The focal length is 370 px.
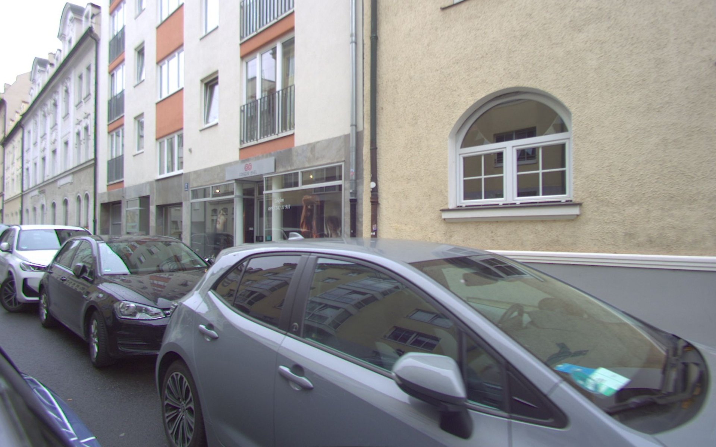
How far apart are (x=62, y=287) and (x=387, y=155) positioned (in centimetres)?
522

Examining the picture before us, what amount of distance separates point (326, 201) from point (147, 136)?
9.43 metres

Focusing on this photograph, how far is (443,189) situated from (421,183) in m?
0.41

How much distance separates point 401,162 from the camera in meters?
6.38

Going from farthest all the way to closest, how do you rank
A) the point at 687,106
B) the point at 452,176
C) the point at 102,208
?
the point at 102,208
the point at 452,176
the point at 687,106

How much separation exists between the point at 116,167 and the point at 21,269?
11.2 m

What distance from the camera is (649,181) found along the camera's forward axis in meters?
4.17

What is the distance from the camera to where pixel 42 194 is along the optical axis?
88.8 ft

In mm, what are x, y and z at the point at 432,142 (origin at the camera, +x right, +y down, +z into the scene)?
(1289, -1249, 5982)

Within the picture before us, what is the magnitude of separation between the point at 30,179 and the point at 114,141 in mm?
20933

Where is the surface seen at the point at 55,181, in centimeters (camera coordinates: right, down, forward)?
(-1945, -261, 2436)

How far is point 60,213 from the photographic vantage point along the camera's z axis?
23338 mm

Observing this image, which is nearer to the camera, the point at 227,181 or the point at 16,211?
the point at 227,181

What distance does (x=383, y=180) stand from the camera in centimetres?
663

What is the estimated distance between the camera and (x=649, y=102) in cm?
417

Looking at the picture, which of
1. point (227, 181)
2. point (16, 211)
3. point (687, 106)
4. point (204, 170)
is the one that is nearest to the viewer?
point (687, 106)

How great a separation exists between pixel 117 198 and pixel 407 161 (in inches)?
591

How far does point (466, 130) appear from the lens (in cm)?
587

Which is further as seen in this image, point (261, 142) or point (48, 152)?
point (48, 152)

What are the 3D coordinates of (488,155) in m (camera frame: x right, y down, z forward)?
(2.08, -0.99, 5.69)

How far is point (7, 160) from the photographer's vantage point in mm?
41791

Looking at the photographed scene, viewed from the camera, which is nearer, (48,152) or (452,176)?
(452,176)

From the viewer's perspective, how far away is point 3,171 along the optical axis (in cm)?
4271
